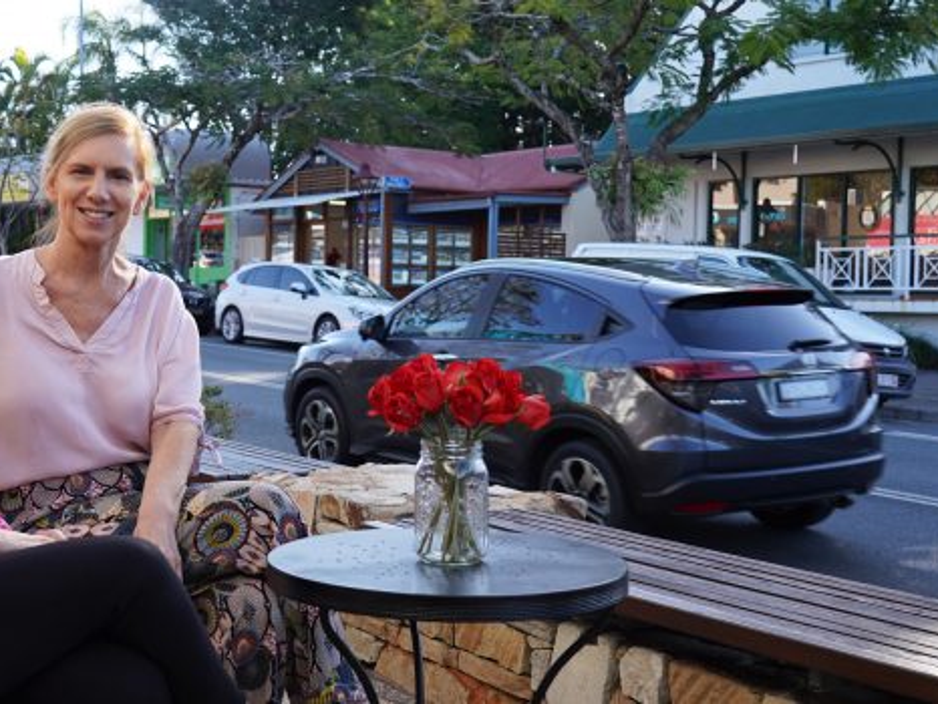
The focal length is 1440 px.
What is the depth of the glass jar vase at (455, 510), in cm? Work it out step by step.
Edges: (451, 439), (450, 567)
True span ≈ 27.8 cm
Span in pixels = √((451 - 450)² + (567 - 439)²) = 128 px
Depth = focal length · true span / span in pixels = 1440 · 27.8 / 128 = 312.8 cm
